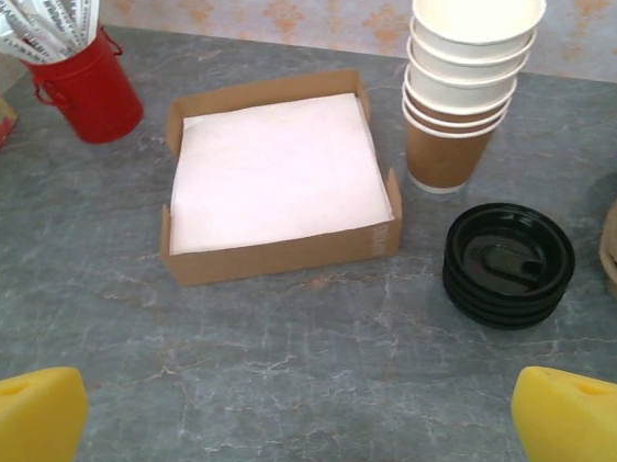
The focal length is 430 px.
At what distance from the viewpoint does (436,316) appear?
364 mm

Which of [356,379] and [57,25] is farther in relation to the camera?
[57,25]

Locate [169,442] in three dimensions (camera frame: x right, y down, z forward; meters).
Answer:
(-0.107, 0.163, 0.328)

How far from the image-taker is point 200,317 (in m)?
0.384

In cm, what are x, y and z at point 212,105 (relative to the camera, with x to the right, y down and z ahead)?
(-10.9, -14.2, 48.2)

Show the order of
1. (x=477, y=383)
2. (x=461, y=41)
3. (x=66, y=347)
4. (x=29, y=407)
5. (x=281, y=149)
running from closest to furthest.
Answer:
(x=29, y=407) < (x=461, y=41) < (x=477, y=383) < (x=66, y=347) < (x=281, y=149)

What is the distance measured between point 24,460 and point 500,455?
0.317m

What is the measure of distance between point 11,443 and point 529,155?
0.487 m

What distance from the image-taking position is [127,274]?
16.36 inches

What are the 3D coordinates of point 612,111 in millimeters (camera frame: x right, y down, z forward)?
(334, -132, 476)

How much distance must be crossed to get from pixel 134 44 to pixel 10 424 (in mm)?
697

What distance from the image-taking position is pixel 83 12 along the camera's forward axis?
0.471 m

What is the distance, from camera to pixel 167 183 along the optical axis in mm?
477

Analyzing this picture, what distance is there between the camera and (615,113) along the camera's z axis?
18.62 inches

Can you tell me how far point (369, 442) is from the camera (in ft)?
1.035

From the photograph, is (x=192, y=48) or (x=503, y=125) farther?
(x=192, y=48)

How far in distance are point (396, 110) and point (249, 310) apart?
0.293 meters

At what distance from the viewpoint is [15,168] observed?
51.8cm

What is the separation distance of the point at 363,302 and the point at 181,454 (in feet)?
0.617

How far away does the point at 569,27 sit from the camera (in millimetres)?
474

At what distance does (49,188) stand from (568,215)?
55.5 centimetres

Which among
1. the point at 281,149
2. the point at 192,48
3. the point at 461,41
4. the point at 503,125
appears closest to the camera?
the point at 461,41
